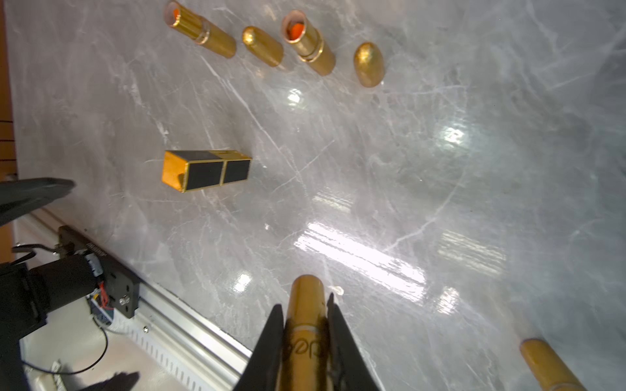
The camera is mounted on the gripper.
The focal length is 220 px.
The spot at (x=106, y=145) and the spot at (x=264, y=373) differ in depth, and the closer of them is the spot at (x=264, y=373).
From where the picture was taken, the spot at (x=110, y=66) is about 278 millimetres away.
The depth of the spot at (x=418, y=202) is 167 millimetres.
